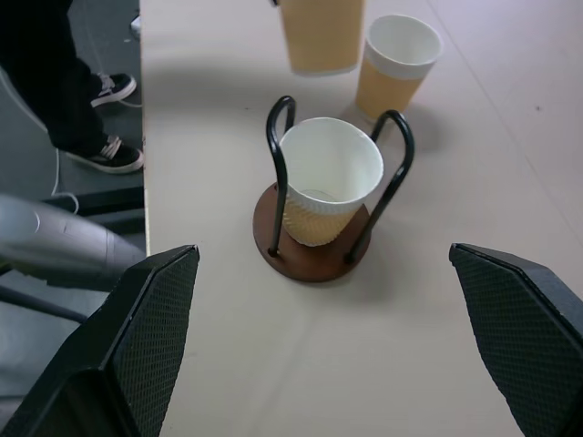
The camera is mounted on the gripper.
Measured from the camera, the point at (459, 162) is 37.5 centimetres away.
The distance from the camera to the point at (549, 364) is 6.5 centimetres.
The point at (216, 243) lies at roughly 30.9 centimetres from the camera.
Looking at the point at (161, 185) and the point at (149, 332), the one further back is the point at (161, 185).
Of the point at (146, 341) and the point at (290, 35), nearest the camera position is the point at (146, 341).
